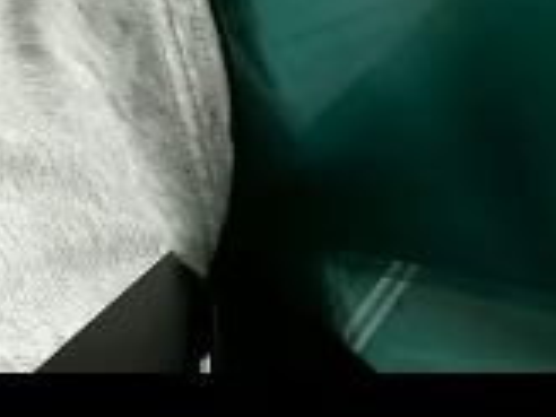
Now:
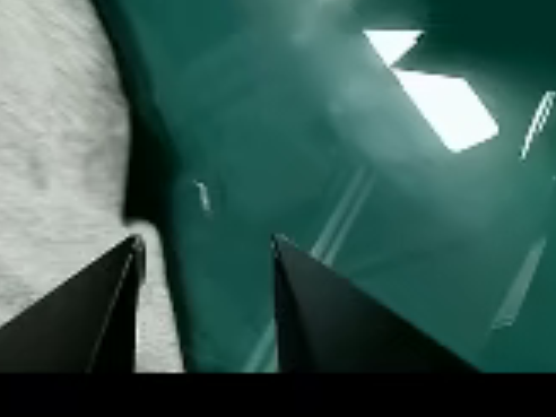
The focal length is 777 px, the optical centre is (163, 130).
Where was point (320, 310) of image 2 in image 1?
on the gripper
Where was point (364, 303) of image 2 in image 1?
on the gripper
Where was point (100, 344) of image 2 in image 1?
on the gripper
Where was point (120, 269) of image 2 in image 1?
on the gripper
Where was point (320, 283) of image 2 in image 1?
on the gripper
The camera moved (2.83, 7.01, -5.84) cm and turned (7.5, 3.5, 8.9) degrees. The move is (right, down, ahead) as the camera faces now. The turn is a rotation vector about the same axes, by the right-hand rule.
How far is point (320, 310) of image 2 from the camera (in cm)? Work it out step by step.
Match in image 1: it moves with the camera, so can't triangulate
Depth by eye ~ 12.4 cm
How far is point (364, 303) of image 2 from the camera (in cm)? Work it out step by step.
Match in image 1: it moves with the camera, so can't triangulate
Depth by eye ~ 12.6 cm
